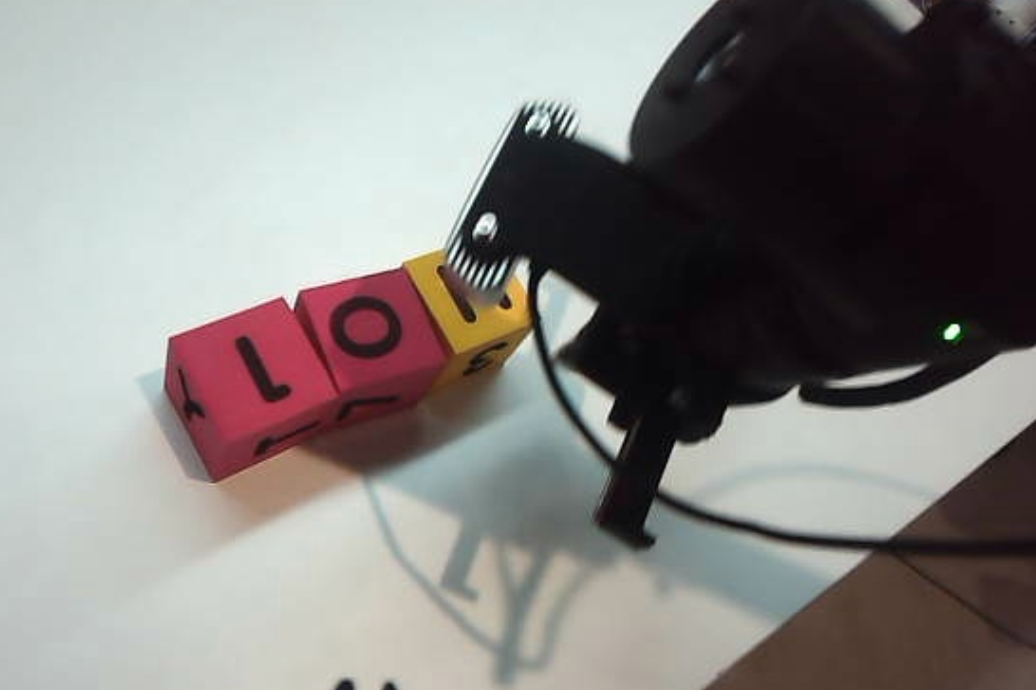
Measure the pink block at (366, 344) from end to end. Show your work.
Physical size: about 4.9 cm
Edges: (323, 360), (432, 320)
Size in pixels = sqrt((432 - 323)^2 + (360 - 320)^2) = 116 px
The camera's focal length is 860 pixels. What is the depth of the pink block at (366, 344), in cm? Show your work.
Depth = focal length * physical size / size in pixels = 860 * 4.9 / 116 = 36.3 cm
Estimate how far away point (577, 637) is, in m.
0.391
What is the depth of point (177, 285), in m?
0.403
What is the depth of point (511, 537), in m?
0.401
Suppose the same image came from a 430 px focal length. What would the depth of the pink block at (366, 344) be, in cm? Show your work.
Depth = focal length * physical size / size in pixels = 430 * 4.9 / 116 = 18.2 cm
